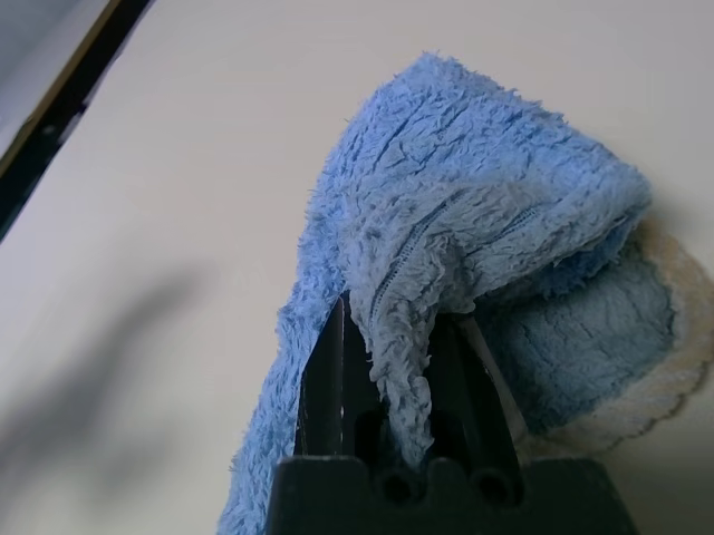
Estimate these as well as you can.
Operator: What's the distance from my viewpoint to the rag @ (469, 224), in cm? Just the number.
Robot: 9.7
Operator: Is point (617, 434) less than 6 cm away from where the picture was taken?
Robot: No.
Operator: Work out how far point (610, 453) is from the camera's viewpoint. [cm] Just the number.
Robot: 10.1
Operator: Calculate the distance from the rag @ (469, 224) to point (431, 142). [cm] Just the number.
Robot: 2.9
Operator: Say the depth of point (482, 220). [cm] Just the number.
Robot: 9.7
